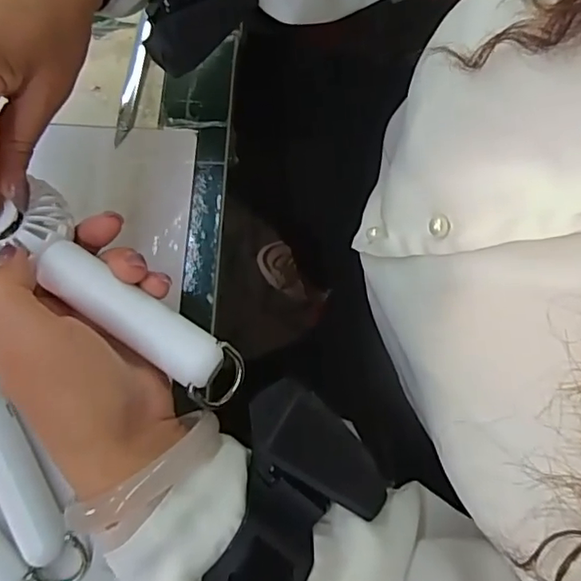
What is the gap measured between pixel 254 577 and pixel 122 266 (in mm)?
136

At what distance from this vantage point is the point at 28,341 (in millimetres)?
217

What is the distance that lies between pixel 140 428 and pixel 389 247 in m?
0.144

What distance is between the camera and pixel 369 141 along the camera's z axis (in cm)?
66.2

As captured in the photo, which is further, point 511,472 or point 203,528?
point 203,528

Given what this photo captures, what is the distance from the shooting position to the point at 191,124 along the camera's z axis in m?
0.372

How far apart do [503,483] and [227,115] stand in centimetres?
27.6

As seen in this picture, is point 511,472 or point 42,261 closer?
point 511,472

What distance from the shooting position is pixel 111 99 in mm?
373

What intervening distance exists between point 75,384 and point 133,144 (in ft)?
0.678

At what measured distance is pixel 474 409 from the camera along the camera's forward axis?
0.693ft

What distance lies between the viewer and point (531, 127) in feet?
0.687

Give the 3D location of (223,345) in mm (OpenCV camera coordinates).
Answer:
(-32, 23, 267)

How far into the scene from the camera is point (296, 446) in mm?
253

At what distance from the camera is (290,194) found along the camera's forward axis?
0.701m

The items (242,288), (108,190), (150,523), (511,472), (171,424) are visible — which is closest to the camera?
(511,472)

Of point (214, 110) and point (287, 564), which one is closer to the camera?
point (287, 564)

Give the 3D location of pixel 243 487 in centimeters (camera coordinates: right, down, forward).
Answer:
(-2.1, 7.8, 25.0)

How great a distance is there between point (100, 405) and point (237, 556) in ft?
0.259

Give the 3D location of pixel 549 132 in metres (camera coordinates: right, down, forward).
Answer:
(0.096, -0.060, 0.204)

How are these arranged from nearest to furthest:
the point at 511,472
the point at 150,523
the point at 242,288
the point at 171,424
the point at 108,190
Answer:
1. the point at 511,472
2. the point at 150,523
3. the point at 171,424
4. the point at 108,190
5. the point at 242,288

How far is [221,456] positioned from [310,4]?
0.839ft

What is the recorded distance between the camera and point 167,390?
0.865ft
